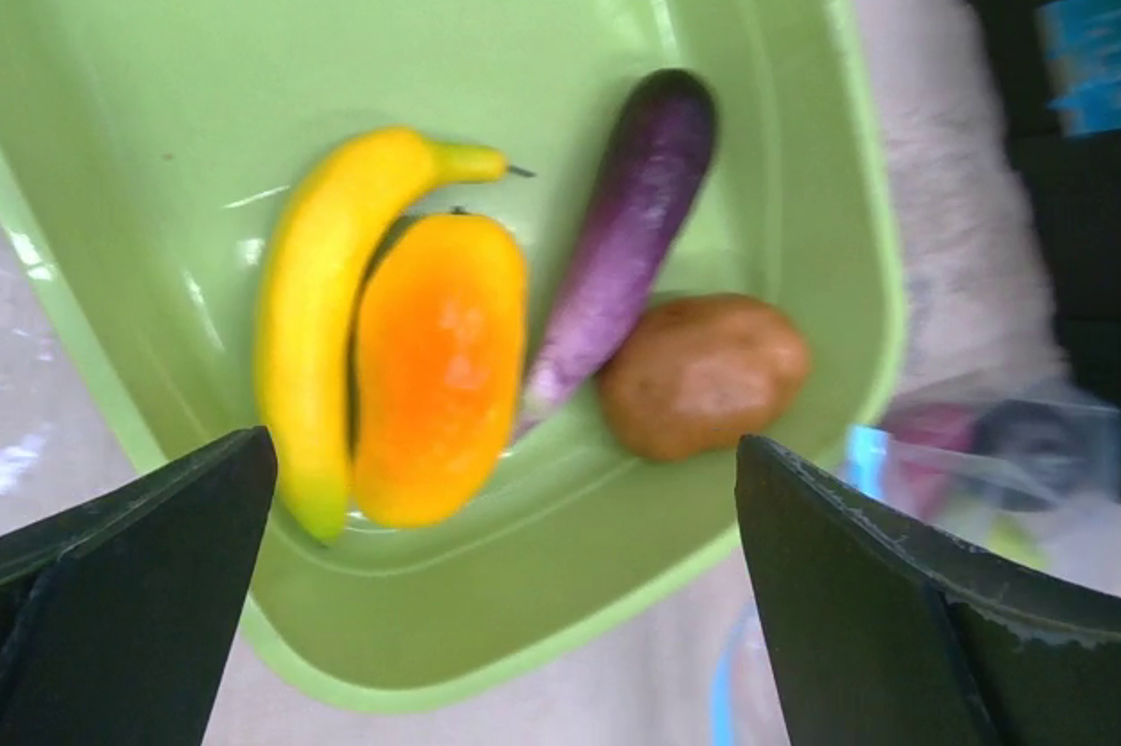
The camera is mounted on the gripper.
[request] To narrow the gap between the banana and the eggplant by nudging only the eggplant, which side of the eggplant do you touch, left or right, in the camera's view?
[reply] right
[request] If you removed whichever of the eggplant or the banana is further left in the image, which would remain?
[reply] the eggplant
